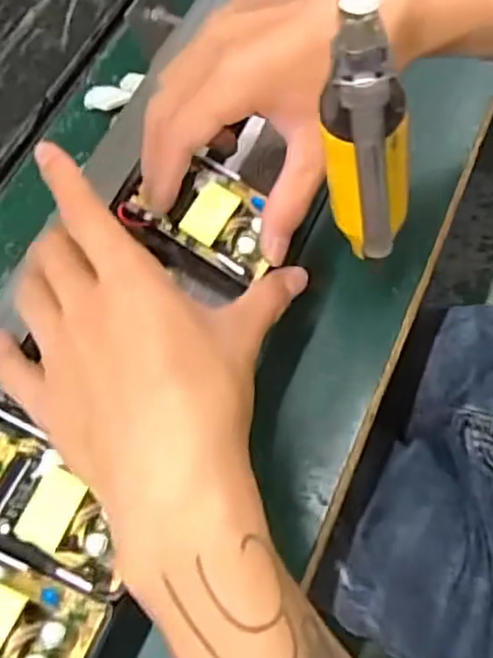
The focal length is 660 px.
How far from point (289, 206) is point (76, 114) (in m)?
0.249

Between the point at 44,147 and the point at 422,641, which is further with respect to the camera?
the point at 422,641

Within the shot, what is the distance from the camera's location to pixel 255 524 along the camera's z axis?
0.240 m

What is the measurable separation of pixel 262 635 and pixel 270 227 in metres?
0.164

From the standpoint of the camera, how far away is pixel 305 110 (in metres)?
0.275

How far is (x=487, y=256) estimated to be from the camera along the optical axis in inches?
45.69

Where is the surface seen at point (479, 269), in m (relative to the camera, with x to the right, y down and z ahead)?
(0.421, -0.109, 1.152)

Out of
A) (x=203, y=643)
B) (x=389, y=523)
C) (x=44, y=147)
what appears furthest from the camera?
(x=389, y=523)

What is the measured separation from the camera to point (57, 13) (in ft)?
1.610

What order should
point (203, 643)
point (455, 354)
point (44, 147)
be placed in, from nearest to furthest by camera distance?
point (203, 643), point (44, 147), point (455, 354)

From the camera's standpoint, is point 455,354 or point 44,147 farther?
point 455,354

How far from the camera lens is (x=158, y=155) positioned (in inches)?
11.91

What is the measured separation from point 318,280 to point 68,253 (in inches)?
6.48

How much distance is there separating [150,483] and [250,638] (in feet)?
0.194

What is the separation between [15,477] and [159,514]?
9.8 cm

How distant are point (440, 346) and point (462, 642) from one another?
206 mm

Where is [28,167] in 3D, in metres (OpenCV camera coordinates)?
(-0.154, -0.117, 0.468)

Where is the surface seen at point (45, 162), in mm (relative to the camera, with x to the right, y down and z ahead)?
(-92, -78, 301)

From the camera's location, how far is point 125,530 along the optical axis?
0.808ft

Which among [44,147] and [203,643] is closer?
[203,643]

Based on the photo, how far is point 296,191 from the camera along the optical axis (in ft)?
0.976

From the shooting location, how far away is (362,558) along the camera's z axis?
464 mm

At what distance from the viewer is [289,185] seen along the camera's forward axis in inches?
11.66
